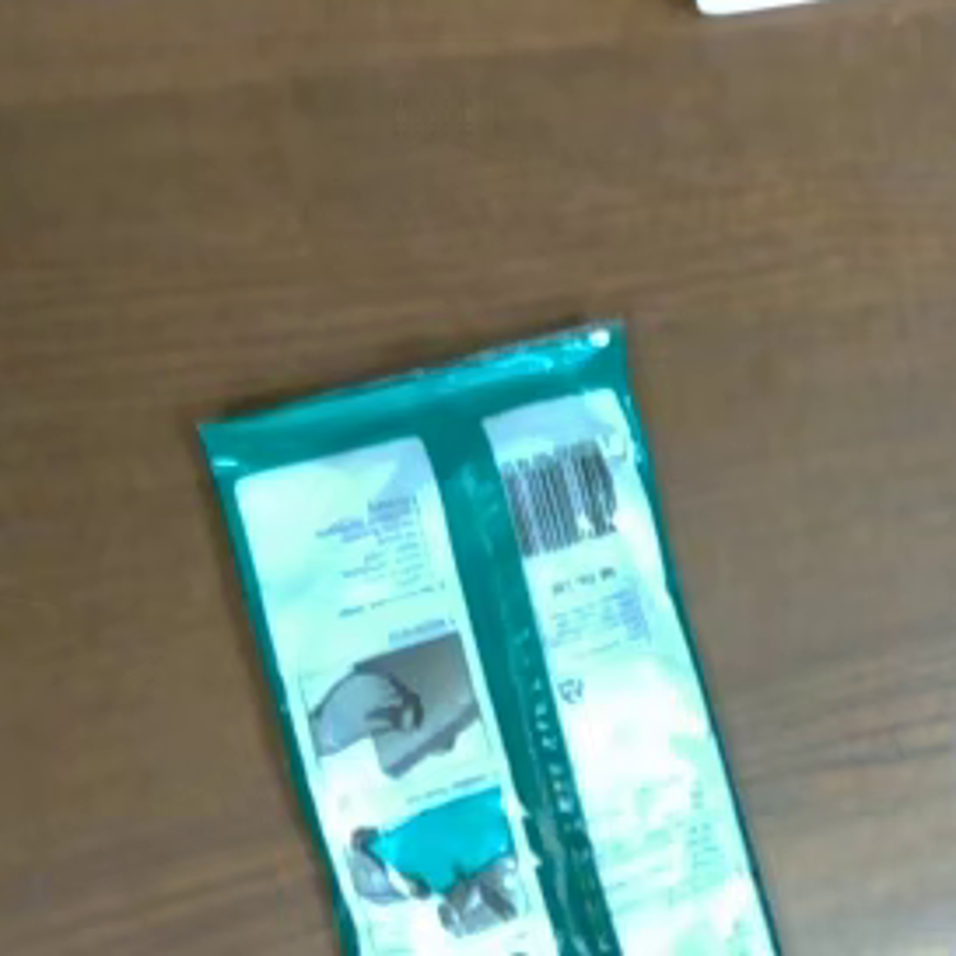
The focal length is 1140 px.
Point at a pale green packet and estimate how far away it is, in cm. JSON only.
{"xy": [474, 639], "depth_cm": 35.5}
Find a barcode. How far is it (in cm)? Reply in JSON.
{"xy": [558, 481], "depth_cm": 37.2}
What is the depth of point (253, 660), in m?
0.356
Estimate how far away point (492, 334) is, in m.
0.388
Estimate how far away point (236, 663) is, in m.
0.354
